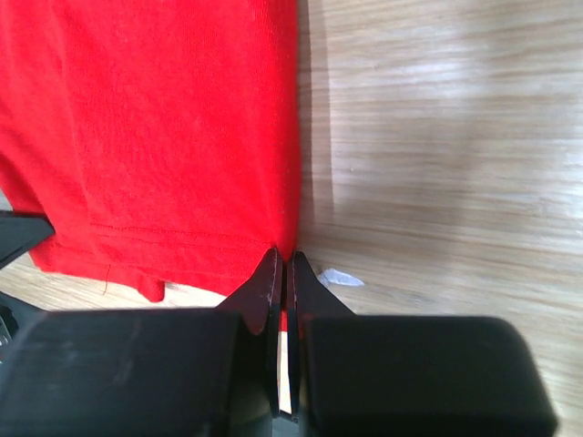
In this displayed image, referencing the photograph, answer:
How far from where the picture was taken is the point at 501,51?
93 mm

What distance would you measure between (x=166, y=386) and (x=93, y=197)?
0.18 metres

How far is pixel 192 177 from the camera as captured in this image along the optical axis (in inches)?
6.06

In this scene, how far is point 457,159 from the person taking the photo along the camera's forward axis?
4.26 inches

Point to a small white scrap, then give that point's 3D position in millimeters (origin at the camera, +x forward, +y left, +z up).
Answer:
(341,279), at (145, -20, -25)

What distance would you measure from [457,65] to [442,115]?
1.4cm

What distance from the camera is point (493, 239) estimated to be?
0.365ft

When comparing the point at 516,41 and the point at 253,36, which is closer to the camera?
the point at 516,41

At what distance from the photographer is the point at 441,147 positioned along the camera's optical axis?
0.357ft

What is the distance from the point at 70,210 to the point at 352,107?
18.0cm

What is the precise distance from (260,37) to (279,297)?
0.08 metres

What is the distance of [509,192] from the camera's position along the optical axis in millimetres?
104

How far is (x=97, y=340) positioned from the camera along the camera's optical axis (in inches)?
1.31

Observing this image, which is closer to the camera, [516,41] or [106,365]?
[106,365]

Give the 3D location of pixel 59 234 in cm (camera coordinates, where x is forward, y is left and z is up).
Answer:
(22.6, 14.9, -1.0)

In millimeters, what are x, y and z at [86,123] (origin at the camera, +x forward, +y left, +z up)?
(168, 98, 45)

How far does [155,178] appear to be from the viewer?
163 mm

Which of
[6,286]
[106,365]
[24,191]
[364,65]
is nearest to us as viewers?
[106,365]
